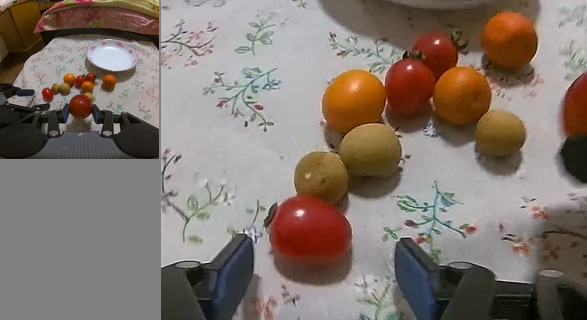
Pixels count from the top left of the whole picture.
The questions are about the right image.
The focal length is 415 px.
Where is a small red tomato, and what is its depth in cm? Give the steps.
Location: (310, 229)
Edges: (270, 247), (347, 219)
Apparent size = sqrt((347 - 270)**2 + (247 - 219)**2) = 82 px
Physical size ~ 3.4 cm
Depth = focal length * physical size / apparent size = 415 * 3.4 / 82 = 17.2 cm
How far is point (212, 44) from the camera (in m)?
0.269
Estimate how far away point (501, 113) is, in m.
0.198
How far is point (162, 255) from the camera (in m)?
0.175
